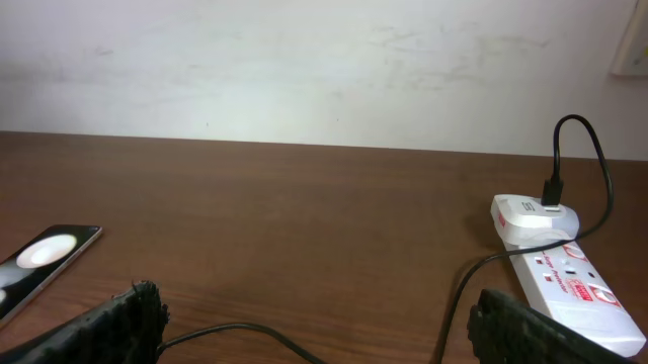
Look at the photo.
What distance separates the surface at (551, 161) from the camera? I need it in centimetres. 55.6 centimetres.
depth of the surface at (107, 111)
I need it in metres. 0.687 metres.
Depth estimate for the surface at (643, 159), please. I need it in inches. 21.7 inches.
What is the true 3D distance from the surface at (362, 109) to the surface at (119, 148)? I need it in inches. 19.2 inches.
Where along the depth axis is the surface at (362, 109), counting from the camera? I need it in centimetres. 59.2 centimetres.
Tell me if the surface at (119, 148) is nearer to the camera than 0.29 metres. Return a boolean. False
